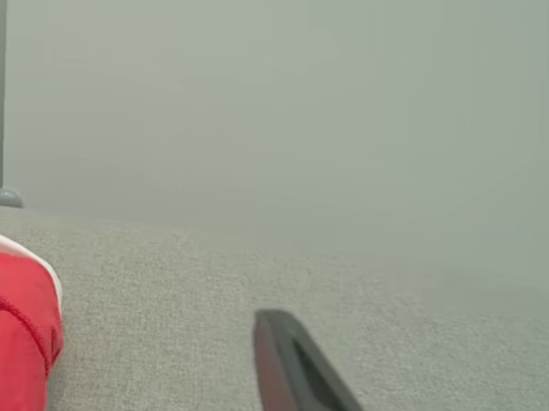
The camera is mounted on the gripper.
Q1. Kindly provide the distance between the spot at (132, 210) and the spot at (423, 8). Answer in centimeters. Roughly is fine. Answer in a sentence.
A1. Taking depth into account, the spot at (132, 210) and the spot at (423, 8) are 38 cm apart.

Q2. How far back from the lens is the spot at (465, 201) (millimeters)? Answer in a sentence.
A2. The spot at (465, 201) is at a depth of 869 mm.

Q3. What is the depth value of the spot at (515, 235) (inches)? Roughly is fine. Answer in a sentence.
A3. Seen from the camera, the spot at (515, 235) lies at a depth of 35 in.

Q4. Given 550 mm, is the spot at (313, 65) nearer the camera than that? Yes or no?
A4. no

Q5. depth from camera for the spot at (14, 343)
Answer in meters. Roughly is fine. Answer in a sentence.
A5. The distance from the camera to the spot at (14, 343) is 0.24 m.

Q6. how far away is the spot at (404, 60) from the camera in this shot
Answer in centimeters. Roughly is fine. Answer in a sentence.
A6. Seen from the camera, the spot at (404, 60) lies at a depth of 79 cm.

